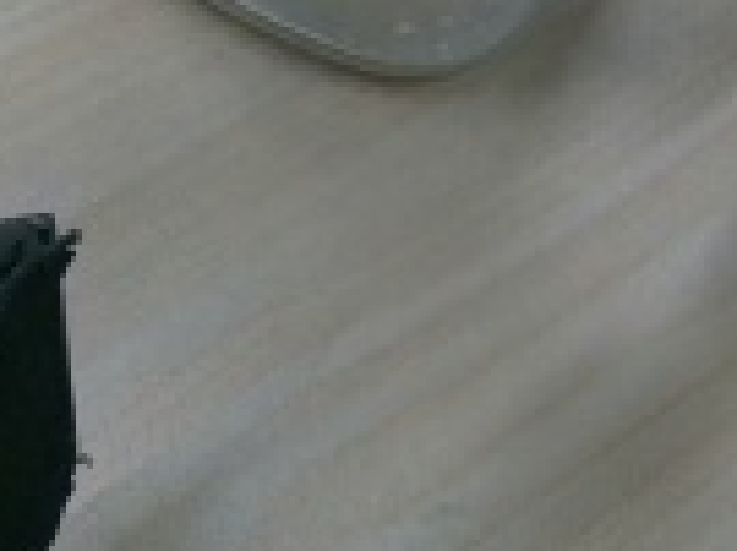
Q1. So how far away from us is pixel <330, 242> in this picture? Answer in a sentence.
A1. It's about 13.4 cm away.

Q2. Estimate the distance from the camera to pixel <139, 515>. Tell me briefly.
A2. Maybe 11.8 cm.

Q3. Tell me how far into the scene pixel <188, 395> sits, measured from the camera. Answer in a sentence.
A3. It's roughly 12.4 cm from the lens.

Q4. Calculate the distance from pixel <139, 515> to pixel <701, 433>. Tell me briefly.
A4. approx 5.9 cm

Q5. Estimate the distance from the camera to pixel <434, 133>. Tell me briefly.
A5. Somewhere near 14.2 cm.

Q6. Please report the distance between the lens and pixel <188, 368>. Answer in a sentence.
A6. The depth is 12.6 cm.

